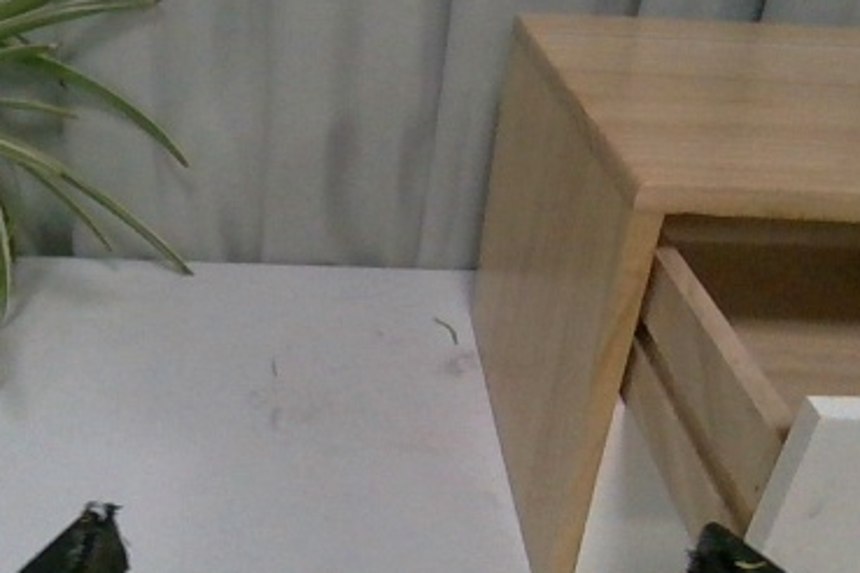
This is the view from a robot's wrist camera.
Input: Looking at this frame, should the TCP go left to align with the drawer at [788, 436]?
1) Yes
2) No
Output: 2
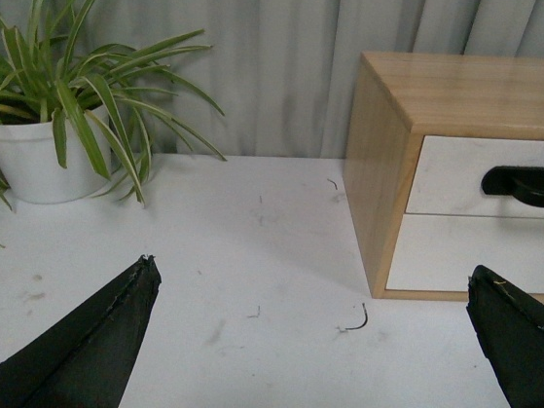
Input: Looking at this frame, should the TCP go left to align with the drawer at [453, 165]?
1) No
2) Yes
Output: 1
